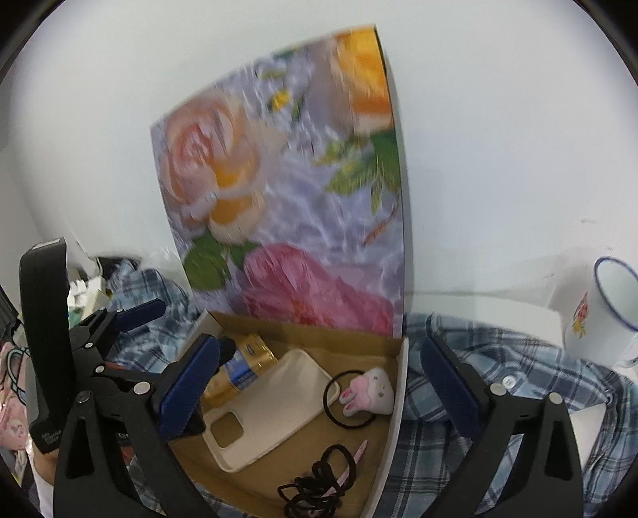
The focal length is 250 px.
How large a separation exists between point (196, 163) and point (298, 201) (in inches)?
5.17

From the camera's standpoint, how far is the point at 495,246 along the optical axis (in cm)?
22.1

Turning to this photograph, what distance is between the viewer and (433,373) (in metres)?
0.089

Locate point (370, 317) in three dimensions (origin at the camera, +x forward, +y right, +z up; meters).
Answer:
(0.226, 0.050, -0.049)

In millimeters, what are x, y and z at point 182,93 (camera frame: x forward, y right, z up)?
(201, -159, 204)

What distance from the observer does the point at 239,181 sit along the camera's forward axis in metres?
0.216

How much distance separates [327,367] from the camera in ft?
0.761

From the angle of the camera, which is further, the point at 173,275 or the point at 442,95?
the point at 173,275

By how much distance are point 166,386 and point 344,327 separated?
0.644 feet

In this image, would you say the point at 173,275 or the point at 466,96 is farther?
the point at 173,275

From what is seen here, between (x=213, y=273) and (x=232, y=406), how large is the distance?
164 millimetres

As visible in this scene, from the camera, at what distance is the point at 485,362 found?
166 millimetres

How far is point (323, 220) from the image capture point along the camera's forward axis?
20.1 cm

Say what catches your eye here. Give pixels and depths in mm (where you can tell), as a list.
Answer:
- white enamel mug [598, 314]
- pink bunny hair tie [369, 392]
- pink clip [361, 450]: 162 mm
- blue plaid shirt [533, 372]

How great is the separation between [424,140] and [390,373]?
213mm

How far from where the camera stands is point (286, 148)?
18.4 cm

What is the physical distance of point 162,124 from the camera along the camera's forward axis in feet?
0.730

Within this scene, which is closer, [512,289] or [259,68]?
[259,68]
